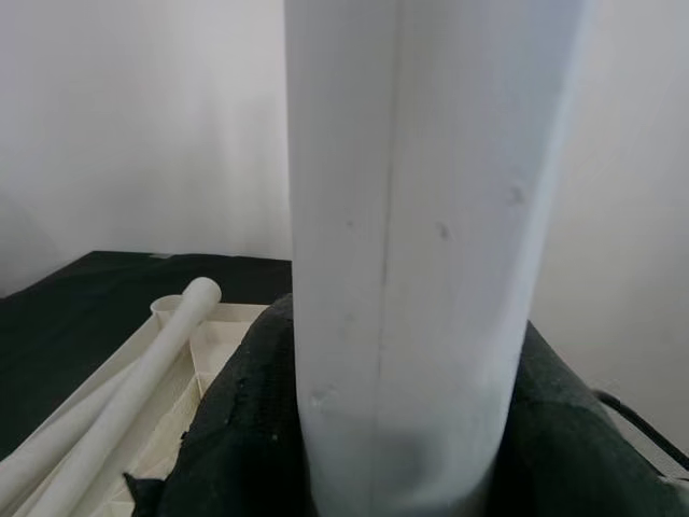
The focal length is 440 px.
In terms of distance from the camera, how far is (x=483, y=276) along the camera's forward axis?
6.1cm

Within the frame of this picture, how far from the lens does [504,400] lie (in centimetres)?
6.0

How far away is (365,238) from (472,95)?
23 millimetres

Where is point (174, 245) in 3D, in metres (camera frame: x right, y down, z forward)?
(-0.352, -0.030, 0.891)

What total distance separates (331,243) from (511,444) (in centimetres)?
3.7

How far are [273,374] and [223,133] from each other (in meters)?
0.80

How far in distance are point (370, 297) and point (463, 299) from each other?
0.043 feet

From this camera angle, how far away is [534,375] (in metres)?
0.07

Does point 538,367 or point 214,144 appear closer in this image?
point 538,367

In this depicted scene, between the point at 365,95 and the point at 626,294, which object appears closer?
the point at 365,95

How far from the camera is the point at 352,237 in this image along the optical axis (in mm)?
61

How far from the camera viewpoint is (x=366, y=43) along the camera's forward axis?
0.175 ft

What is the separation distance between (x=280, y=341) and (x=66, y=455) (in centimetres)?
45.2

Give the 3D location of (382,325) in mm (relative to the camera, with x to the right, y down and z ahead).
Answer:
(5, 9, 61)

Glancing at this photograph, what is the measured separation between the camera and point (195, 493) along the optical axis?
0.178ft

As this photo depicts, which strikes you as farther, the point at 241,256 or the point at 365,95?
the point at 241,256

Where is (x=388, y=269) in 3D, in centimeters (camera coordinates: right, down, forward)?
(0.6, 0.1, 6.1)

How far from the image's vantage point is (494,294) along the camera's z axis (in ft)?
0.20

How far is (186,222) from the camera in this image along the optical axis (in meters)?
0.87

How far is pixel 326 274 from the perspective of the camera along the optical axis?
64 mm
